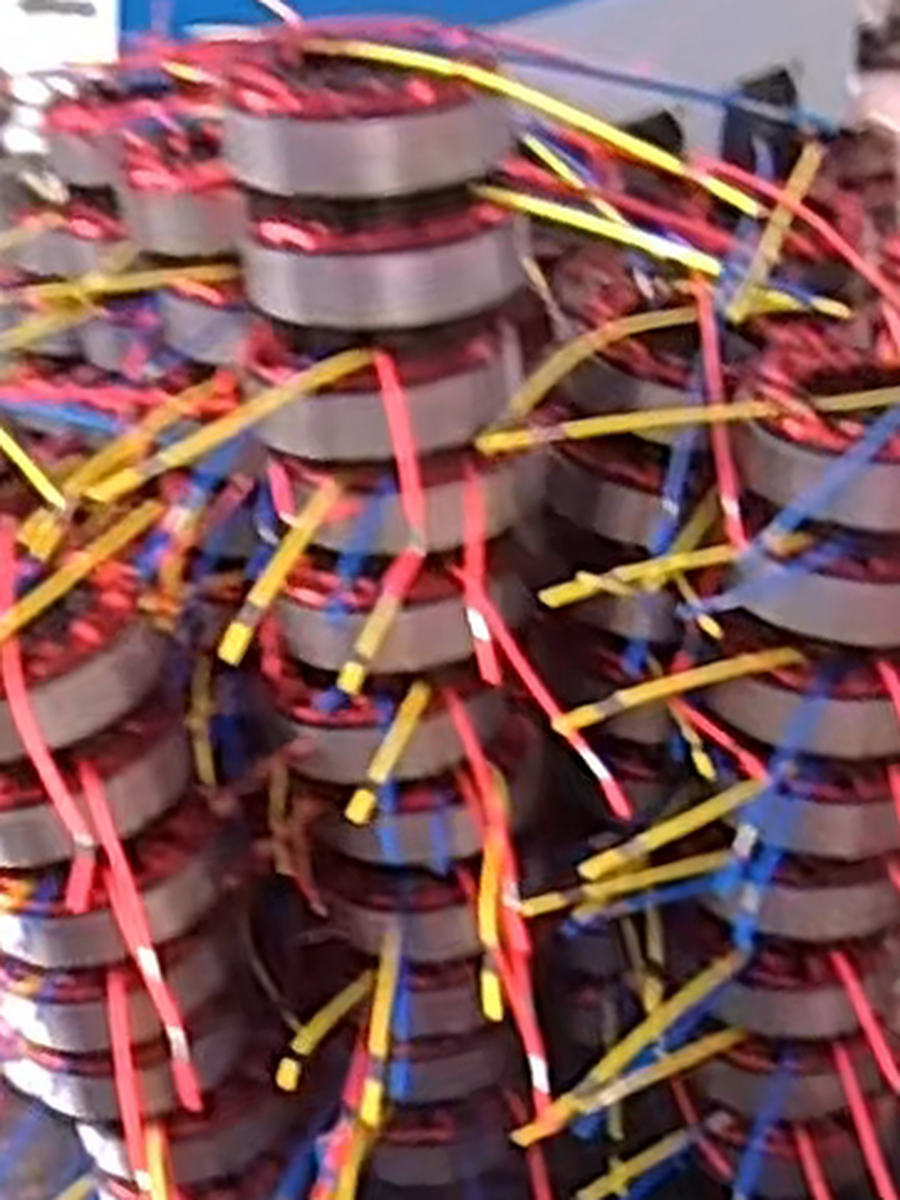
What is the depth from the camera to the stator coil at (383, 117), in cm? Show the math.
Edge pixels: (221, 120), (512, 139)
True size across the view ~ 9.0 cm
Size in the image = sqrt((512 - 221)**2 + (139 - 120)**2) = 292 px
Focal length ~ 1600 px
Depth = focal length * true size / size in the image = 1600 * 9.0 / 292 = 49.3 cm
